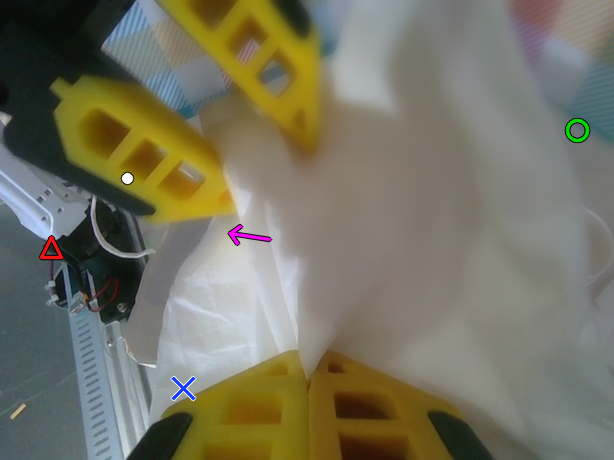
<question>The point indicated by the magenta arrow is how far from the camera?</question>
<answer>12.4 cm</answer>
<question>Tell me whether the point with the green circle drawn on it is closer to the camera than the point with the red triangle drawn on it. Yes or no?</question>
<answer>no</answer>
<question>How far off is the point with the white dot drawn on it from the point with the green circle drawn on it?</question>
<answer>71.9 cm</answer>
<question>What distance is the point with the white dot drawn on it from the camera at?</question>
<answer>9.9 cm</answer>
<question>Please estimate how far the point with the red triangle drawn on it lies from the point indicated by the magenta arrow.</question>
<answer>46.0 cm</answer>
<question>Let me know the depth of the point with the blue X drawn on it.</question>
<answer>12.4 cm</answer>
